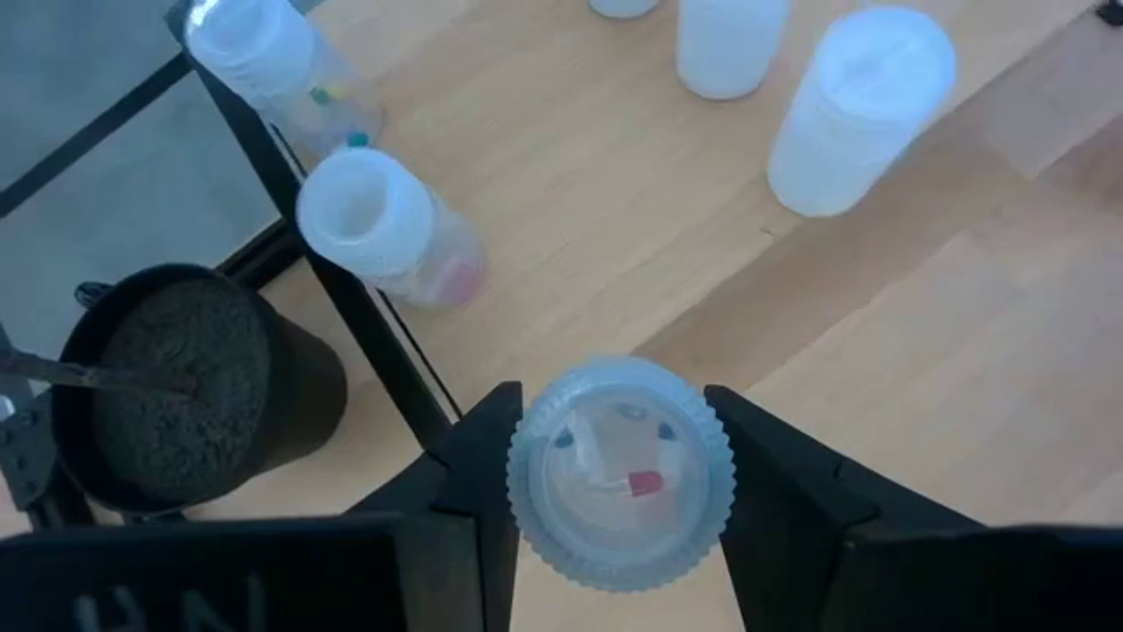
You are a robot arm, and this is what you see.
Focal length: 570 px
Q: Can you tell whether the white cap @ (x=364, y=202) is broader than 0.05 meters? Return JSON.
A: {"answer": false}
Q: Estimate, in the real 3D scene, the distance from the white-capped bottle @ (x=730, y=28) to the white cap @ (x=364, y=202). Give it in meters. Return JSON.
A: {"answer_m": 0.115}
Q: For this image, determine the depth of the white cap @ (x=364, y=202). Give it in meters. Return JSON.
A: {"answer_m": 0.149}
